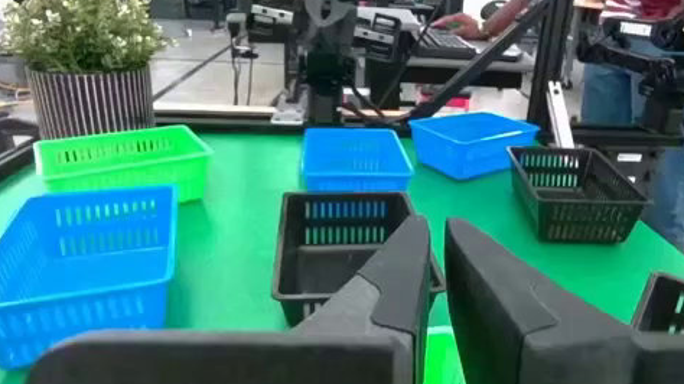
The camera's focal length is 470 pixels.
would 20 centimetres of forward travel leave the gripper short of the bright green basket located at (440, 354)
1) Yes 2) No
2) No
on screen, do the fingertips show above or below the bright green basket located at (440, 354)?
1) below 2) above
2) above
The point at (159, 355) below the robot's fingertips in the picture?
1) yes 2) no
1) yes
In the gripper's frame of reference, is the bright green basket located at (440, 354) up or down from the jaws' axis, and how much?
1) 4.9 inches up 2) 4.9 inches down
2) 4.9 inches down
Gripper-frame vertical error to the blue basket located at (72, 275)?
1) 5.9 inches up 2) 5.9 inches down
2) 5.9 inches down
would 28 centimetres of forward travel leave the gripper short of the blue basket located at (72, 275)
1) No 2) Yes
1) No
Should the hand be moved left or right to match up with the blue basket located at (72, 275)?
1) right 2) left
2) left
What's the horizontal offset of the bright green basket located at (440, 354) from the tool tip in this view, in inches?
0.6 inches to the right
